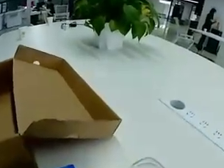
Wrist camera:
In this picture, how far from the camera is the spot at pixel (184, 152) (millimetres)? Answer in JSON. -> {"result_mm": 236}
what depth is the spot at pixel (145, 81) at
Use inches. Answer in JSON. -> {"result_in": 18.1}
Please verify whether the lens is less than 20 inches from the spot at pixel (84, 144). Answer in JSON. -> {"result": true}
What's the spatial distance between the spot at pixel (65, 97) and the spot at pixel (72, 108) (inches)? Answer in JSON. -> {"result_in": 1.7}
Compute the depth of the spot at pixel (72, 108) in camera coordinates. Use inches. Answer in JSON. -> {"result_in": 11.2}
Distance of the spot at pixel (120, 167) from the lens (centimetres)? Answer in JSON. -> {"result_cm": 21.3}
